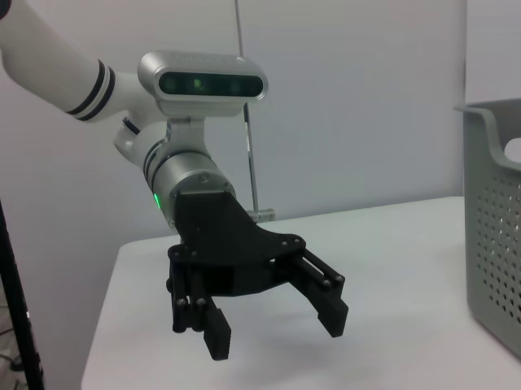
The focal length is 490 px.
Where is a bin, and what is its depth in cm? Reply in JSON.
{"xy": [496, 236], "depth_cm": 40.4}
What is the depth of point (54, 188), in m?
0.802
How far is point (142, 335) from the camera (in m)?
0.505
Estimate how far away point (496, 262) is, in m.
0.412
